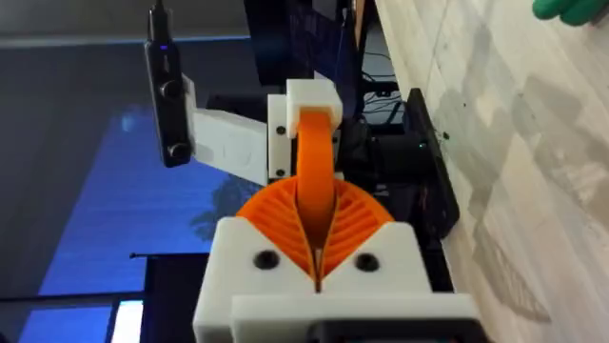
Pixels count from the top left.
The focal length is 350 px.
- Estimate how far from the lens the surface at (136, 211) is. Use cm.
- From the viewpoint of this photo, the surface at (136, 211) is 235 cm away.
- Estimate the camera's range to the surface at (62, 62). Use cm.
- Along the camera's viewing axis, the surface at (62, 62) is 296 cm out.
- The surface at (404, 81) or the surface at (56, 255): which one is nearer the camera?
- Out of the surface at (404, 81) and the surface at (56, 255), closest to the camera is the surface at (404, 81).
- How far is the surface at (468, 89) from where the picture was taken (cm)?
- In this image, the depth of the surface at (468, 89) is roughly 34 cm.
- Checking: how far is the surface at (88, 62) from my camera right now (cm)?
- From where the picture was taken, the surface at (88, 62) is about 298 cm away.
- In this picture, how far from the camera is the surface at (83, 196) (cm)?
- The picture puts the surface at (83, 196) at a depth of 238 cm.
